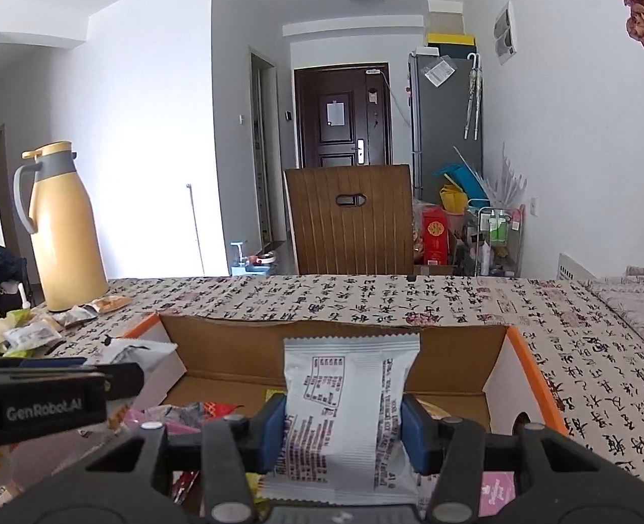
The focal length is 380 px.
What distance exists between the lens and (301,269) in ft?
3.780

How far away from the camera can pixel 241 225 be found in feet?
10.318

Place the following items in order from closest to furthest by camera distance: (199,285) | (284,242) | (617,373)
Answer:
(617,373)
(199,285)
(284,242)

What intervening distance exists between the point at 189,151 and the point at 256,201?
0.983 metres

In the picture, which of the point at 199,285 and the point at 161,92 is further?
the point at 161,92

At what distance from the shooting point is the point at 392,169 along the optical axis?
1.159 meters

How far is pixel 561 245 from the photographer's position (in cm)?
130.0

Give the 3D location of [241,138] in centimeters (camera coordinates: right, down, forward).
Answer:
(-70.4, -108.1, 311.4)

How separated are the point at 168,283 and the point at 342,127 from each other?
423.2cm

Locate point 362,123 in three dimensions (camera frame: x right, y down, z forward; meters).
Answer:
(0.481, -1.731, 4.436)

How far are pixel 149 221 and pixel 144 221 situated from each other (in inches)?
2.22

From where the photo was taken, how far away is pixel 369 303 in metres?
0.510

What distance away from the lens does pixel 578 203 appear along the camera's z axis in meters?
1.144

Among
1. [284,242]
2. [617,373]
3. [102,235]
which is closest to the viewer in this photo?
[617,373]

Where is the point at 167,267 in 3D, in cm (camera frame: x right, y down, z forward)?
(-128.0, 1.5, 294.3)

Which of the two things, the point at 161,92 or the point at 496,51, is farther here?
the point at 161,92

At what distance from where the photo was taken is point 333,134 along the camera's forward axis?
4.541m

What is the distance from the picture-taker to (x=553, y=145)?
133.9cm

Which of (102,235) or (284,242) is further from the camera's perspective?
(284,242)

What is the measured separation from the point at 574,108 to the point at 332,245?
1048 millimetres

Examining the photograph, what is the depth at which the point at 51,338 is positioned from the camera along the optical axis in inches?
16.87

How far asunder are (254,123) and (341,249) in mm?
2791

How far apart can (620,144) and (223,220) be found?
2555 millimetres
